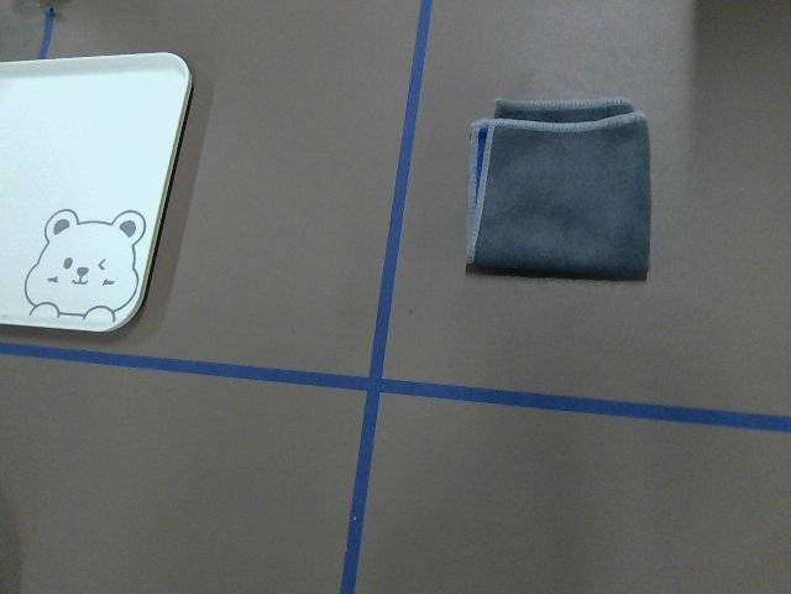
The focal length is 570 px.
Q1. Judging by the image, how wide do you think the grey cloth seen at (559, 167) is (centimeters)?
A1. 12.8

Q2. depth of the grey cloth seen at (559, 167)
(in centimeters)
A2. 42.1

